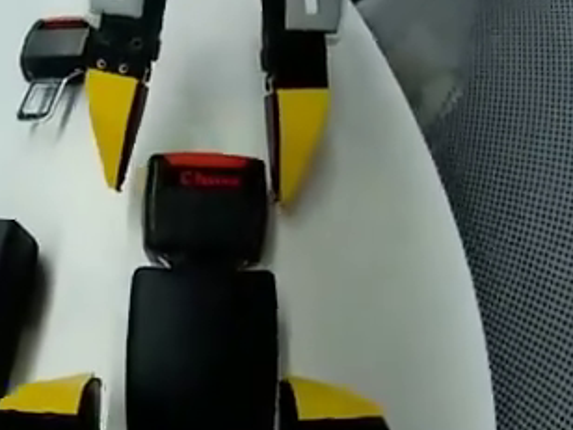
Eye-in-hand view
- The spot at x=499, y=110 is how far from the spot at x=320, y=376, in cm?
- Straight line: 18.8 cm.
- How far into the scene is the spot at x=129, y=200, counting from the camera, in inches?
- That's 6.8 in.
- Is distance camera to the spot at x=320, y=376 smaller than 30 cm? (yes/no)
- Yes
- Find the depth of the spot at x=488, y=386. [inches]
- Looks like 6.6 in.
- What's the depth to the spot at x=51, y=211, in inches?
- The depth is 6.3 in.
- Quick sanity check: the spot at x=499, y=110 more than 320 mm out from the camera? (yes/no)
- No
